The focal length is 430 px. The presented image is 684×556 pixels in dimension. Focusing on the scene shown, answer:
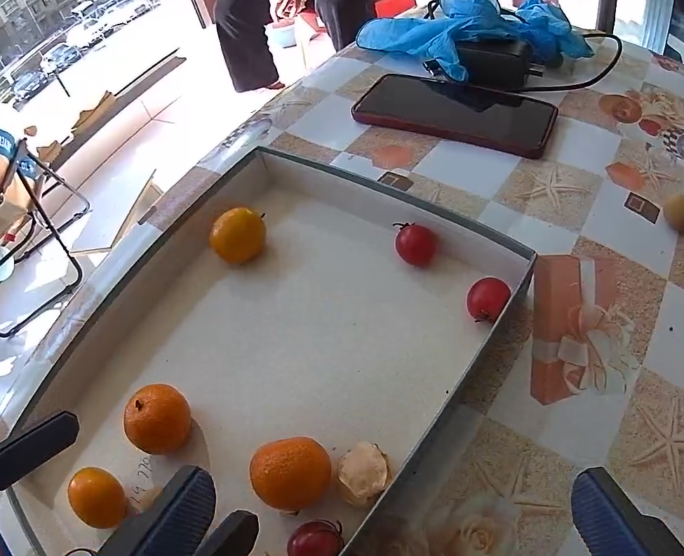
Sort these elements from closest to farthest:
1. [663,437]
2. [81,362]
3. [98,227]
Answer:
[663,437]
[81,362]
[98,227]

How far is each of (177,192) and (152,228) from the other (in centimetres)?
3.9

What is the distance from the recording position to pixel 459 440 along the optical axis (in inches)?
7.35

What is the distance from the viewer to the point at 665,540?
58mm

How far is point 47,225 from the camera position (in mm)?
1074

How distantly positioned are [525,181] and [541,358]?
0.444 feet

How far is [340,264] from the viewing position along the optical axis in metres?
0.261

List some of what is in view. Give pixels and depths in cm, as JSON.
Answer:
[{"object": "red case", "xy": [454, 113], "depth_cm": 32.4}, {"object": "patterned orange-and-white checked tablecloth", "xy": [668, 356], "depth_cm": 18.2}, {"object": "black charger", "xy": [492, 59], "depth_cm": 33.0}, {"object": "small yellowish round fruit", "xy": [681, 213], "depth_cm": 21.6}]

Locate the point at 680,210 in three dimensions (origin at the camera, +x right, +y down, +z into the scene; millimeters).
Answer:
(215, -54, 216)

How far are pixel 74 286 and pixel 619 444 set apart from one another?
4.596 ft

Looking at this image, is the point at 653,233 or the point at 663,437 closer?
the point at 663,437

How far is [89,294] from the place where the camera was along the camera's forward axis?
29.8 centimetres

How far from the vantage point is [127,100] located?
1.571 m

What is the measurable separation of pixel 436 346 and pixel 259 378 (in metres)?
0.096

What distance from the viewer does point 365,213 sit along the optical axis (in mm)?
273

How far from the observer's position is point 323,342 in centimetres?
23.2

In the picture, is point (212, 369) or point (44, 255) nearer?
point (212, 369)

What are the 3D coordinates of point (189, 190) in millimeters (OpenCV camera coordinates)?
(-126, -74, 337)
